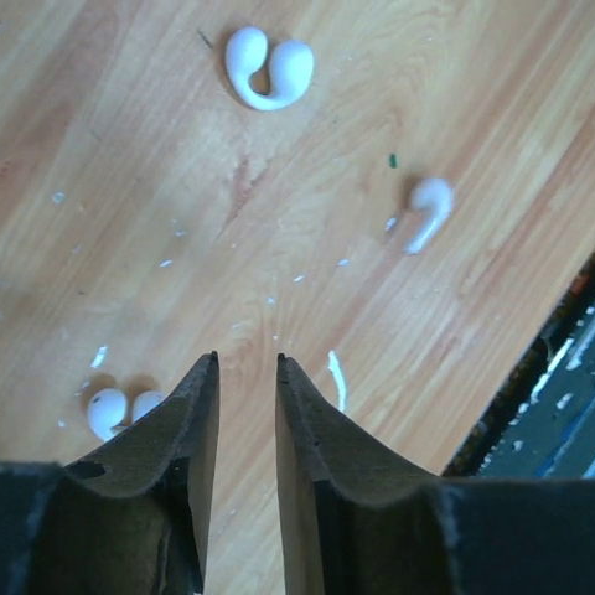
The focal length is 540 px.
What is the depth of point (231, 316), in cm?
19.8
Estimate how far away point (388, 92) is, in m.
0.198
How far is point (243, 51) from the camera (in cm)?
15.9
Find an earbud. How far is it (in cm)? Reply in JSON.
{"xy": [291, 65], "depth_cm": 16.3}
